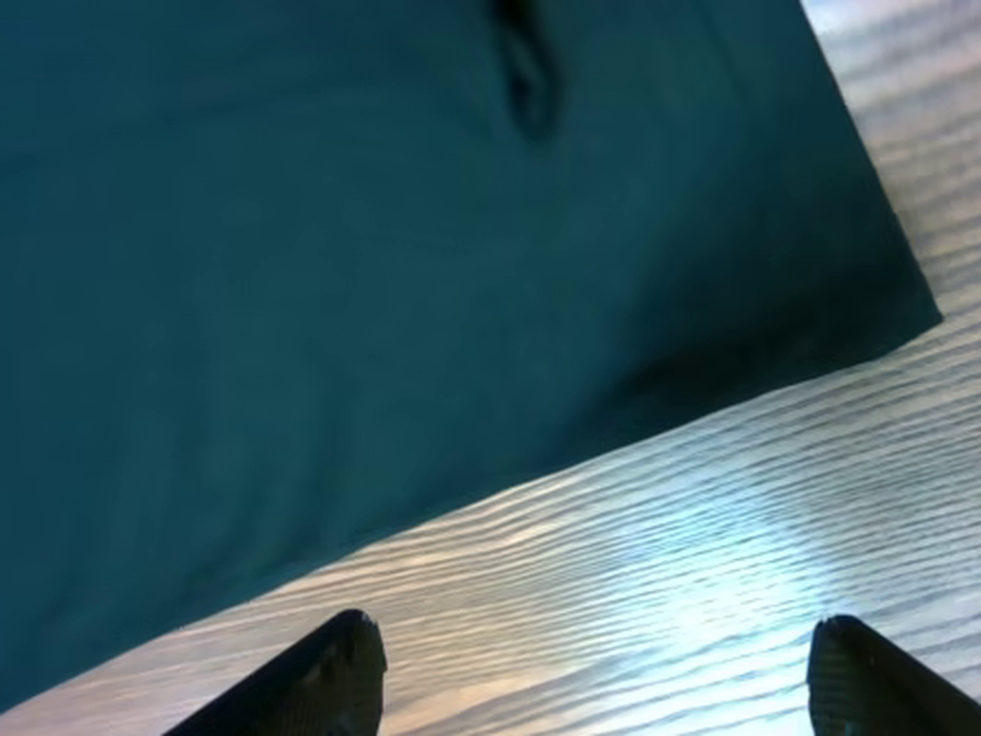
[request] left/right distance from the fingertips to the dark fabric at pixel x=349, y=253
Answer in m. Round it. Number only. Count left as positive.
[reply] 0.07
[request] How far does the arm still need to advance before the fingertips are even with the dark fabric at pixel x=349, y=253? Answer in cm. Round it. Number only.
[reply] 13
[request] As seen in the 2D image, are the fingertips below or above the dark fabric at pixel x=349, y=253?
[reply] below
